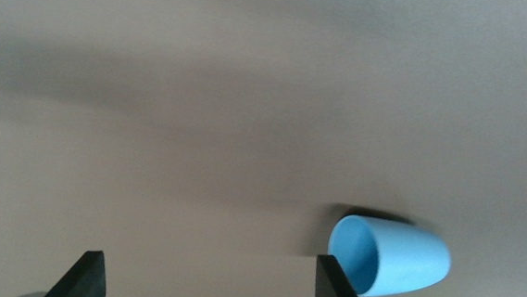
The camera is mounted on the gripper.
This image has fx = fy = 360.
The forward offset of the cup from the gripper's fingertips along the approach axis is 161 millimeters.
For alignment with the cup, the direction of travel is right.
